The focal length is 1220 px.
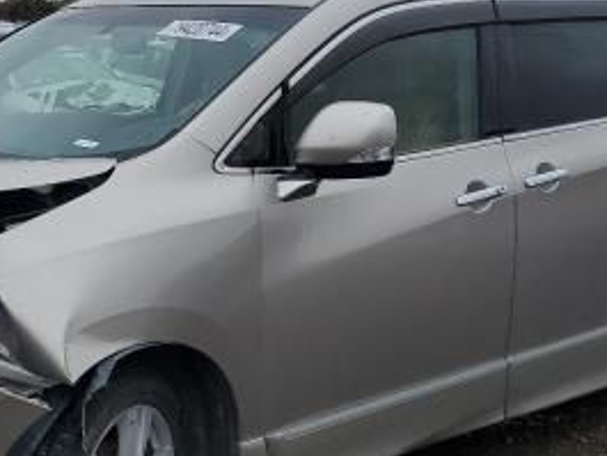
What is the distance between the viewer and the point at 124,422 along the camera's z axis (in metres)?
3.27

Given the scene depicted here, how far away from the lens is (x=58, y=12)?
15.9 ft

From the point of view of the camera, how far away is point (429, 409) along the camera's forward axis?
13.6 ft

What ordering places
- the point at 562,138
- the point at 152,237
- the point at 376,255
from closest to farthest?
1. the point at 152,237
2. the point at 376,255
3. the point at 562,138

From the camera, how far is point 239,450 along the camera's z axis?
3528 millimetres

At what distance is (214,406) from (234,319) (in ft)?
0.90

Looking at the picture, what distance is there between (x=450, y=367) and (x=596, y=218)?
0.98 meters

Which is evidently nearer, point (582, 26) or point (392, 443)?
point (392, 443)

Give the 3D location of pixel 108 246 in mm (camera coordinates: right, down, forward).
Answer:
(-506, 49, 3157)

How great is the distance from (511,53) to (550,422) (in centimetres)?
161

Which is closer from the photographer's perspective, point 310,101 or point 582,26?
point 310,101

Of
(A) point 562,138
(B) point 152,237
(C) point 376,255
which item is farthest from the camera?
(A) point 562,138

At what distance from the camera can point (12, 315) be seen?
9.55ft

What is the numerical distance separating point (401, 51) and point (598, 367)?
162 cm

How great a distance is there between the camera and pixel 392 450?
405cm

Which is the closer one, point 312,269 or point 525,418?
point 312,269

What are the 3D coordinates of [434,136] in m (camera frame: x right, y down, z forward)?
(0.44, -0.31, 4.23)

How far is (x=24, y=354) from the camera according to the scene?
2.93m

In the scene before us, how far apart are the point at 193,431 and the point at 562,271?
173cm

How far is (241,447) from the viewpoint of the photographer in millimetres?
3530

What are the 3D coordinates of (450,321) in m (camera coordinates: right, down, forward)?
(0.48, 0.31, 4.16)

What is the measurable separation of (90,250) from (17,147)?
0.88m

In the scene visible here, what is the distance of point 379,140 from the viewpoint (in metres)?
3.53
